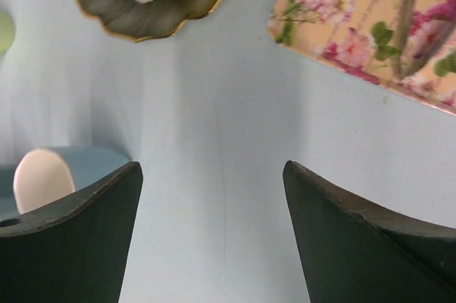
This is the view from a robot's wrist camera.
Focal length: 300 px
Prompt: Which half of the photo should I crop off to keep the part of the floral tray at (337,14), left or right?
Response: left

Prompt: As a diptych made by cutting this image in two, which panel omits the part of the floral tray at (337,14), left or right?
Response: left

